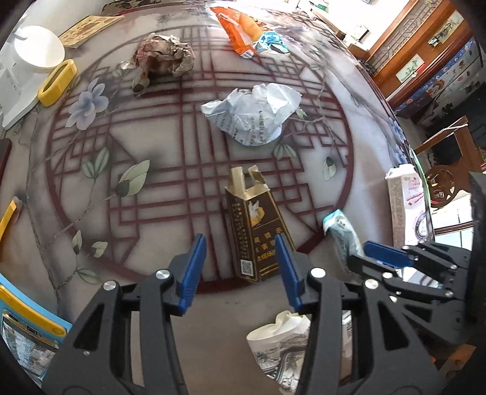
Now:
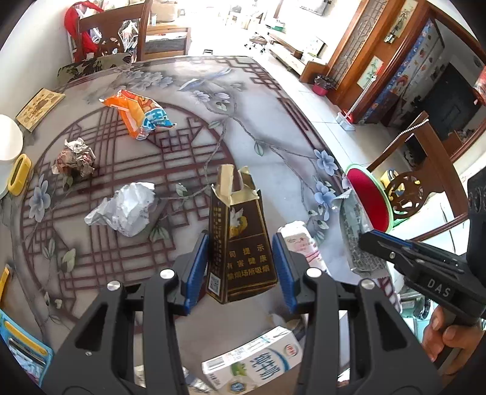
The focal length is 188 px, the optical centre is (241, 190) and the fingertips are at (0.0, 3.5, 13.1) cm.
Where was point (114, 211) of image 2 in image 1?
[253, 104]
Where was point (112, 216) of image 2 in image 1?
[247, 111]
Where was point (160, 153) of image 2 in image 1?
[270, 75]
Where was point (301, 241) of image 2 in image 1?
[414, 180]
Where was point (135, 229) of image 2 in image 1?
[273, 134]
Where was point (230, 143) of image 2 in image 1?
[332, 87]
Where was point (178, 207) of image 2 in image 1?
[301, 128]
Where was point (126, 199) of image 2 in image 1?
[269, 95]
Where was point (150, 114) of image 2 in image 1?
[266, 34]
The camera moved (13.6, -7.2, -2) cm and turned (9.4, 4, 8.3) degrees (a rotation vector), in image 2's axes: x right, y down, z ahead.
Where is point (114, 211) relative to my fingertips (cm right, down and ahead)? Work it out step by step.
Same point in image 1: (253, 104)
Lens distortion: too large to triangulate
Estimated depth: about 17.9 cm
Right of the camera: about -14.7 cm
Down from the camera: about 2.4 cm
From the fingertips = (right, down, depth) - fingertips = (-14.7, 2.4, 17.9) - (0.0, 3.5, 13.1) = (-14.7, -1.1, 4.8) cm
Is that point where the fingertips would close? no
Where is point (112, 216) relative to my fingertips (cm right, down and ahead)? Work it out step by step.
Same point in image 1: (247, 111)
Lens distortion: too large to triangulate
Estimated depth: about 17.8 cm
Right of the camera: about -14.9 cm
Down from the camera: about 3.0 cm
From the fingertips = (right, down, depth) - fingertips = (-14.9, 3.0, 17.8) - (0.0, 3.5, 13.1) = (-14.9, -0.5, 4.7) cm
Is that point where the fingertips would close? no
